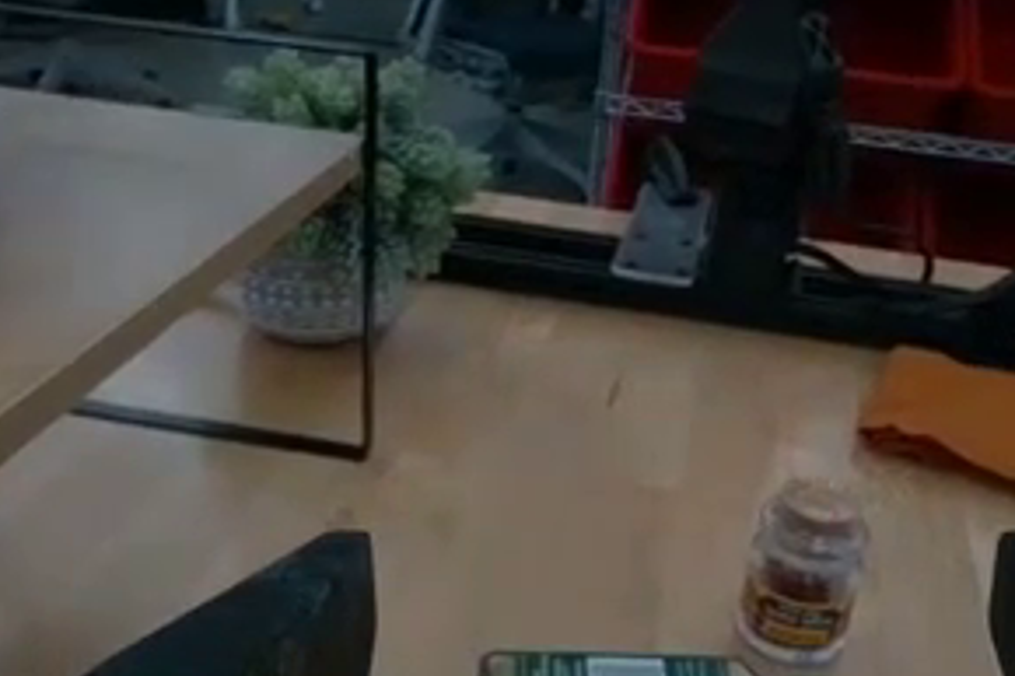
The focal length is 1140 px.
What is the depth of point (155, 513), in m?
0.457
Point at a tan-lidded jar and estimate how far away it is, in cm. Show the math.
Position in the image: (806, 551)
Edge pixels: (783, 659), (827, 482)
Size in pixels = √((827 - 783)² + (659 - 482)²) = 182 px
Actual size ≈ 6.6 cm
Depth = focal length × actual size / size in pixels = 1140 × 6.6 / 182 = 41.3 cm
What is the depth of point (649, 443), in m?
0.547
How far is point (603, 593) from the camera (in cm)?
43.9
